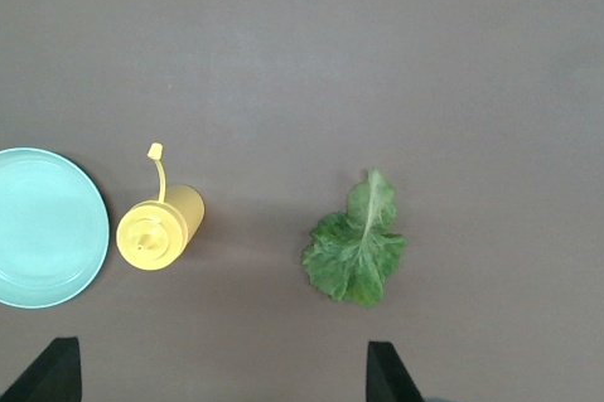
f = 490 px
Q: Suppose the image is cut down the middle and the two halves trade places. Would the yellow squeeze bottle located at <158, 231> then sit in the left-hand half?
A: no
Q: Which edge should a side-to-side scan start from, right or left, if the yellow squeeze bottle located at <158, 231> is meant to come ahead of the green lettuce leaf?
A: left
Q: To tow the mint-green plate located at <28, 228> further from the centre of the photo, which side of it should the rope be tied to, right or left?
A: left
